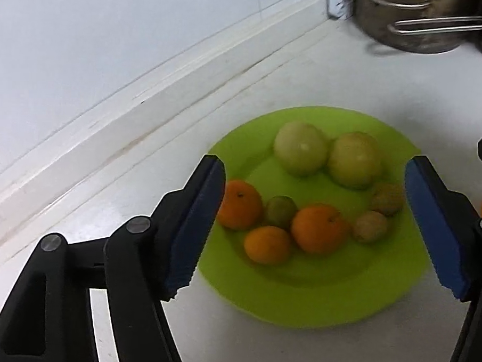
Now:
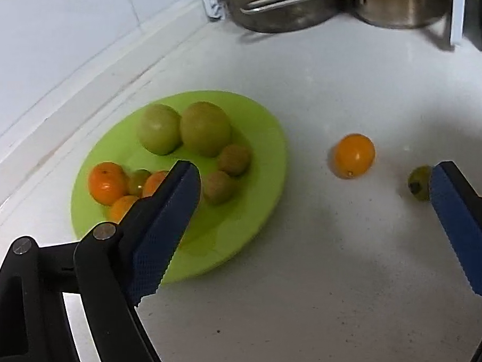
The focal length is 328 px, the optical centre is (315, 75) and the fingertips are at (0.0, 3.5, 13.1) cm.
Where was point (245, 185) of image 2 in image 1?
[398, 227]
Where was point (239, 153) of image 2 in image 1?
[393, 193]
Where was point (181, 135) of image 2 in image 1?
[332, 163]
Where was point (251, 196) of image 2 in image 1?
[405, 240]
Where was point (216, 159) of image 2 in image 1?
[364, 194]
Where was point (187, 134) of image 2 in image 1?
[344, 165]
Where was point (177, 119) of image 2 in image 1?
[327, 143]
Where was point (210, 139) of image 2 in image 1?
[367, 175]
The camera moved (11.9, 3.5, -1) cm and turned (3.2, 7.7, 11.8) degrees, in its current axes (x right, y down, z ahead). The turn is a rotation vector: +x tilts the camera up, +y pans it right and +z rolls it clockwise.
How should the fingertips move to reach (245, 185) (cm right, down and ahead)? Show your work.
In image 1: (398, 227)
Lens distortion: too large to triangulate
Depth by eye ≈ 25.9 cm
Right of the camera ≈ -5.8 cm
Down from the camera ≈ 9.3 cm
Offset = (right, down, depth) - fingertips = (-5.8, 9.3, 25.9) - (0.0, 3.5, 13.1) = (-5.8, 5.8, 12.8) cm
Would the fingertips close on that exact spot? no
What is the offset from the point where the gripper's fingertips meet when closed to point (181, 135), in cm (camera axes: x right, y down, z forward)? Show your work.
In image 1: (332, 163)
Lens distortion: too large to triangulate
Depth by eye ≈ 27.9 cm
Right of the camera ≈ -12.2 cm
Down from the camera ≈ 5.5 cm
Offset = (right, down, depth) - fingertips = (-12.2, 5.5, 27.9) - (0.0, 3.5, 13.1) = (-12.2, 2.0, 14.8) cm
Would the fingertips close on that exact spot? no
